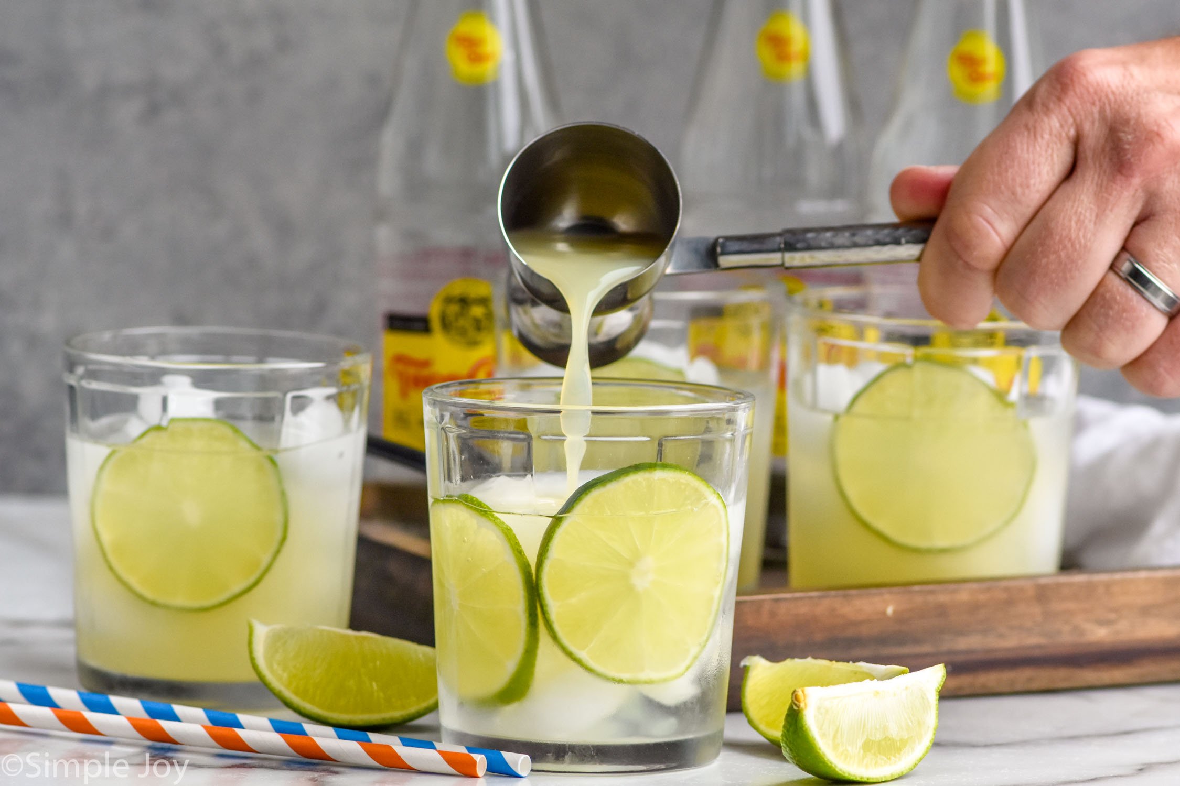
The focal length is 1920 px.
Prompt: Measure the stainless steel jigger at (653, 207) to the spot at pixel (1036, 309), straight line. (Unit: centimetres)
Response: 10.7

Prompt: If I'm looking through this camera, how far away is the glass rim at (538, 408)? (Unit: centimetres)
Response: 45.0

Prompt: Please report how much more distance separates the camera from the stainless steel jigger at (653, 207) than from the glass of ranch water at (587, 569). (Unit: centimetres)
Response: 6.8

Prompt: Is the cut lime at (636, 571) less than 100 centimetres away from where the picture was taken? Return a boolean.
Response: True

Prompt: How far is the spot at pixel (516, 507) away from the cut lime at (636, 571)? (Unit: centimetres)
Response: 3.2

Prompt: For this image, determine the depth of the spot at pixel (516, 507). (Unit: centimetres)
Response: 45.5

